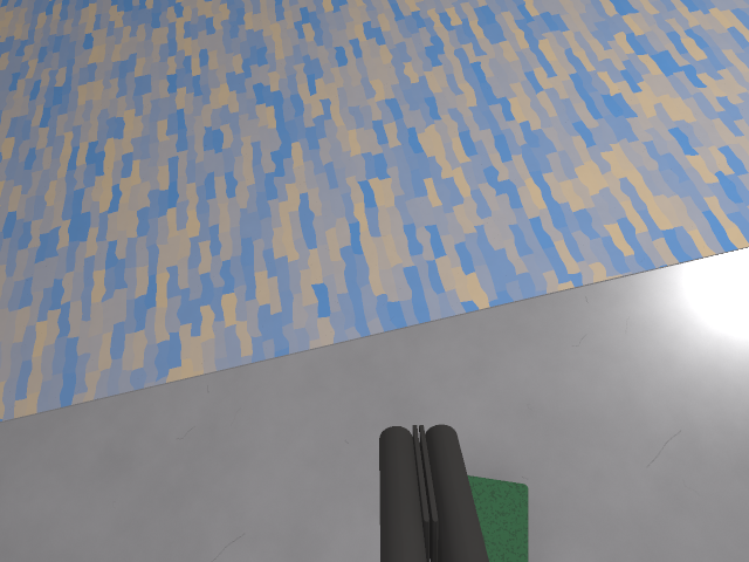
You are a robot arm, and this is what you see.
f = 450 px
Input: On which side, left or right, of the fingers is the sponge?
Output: right
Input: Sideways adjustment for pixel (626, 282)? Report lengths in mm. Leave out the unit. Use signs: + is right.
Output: 211
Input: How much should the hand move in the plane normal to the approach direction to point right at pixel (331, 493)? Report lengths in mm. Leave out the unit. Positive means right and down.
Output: [-49, 171]
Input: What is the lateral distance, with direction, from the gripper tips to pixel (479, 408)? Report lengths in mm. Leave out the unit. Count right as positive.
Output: 71
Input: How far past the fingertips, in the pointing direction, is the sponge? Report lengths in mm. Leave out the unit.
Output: 104
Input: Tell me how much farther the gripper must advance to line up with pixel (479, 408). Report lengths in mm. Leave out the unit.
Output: 184
